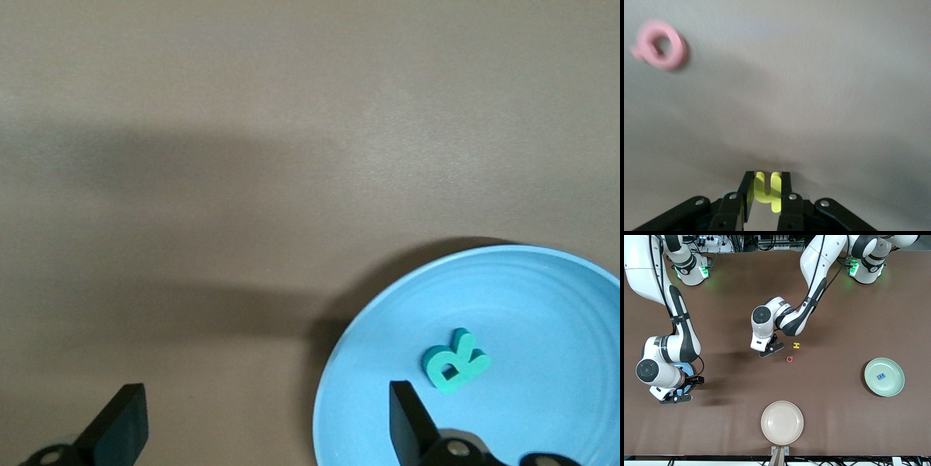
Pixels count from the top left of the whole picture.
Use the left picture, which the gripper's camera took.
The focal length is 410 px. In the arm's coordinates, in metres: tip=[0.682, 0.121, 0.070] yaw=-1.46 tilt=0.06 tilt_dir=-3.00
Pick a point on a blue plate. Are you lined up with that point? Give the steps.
Blue plate: pixel (583, 298)
Going straight down, the gripper lands at: (275, 319)
Error right in the image ≈ 0.171 m
Error up in the image ≈ 0.012 m
Image right, in the arm's axes = (cos(yaw), sin(yaw)) = (cos(-1.46), sin(-1.46)) = (0.111, -0.994)
Image up, in the arm's axes = (-sin(yaw), cos(yaw)) = (0.994, 0.111)
Move = error right · image right + error up · image up = 0.171 · (0.111, -0.994) + 0.012 · (0.994, 0.111) = (0.031, -0.169) m
New position = tip + move = (0.682, 0.121) + (0.031, -0.169) = (0.713, -0.048) m
Length of the move = √(0.031² + (-0.169)²) = 0.172 m
Lined up (within 0.02 m)? 0.172 ≥ 0.02, so no
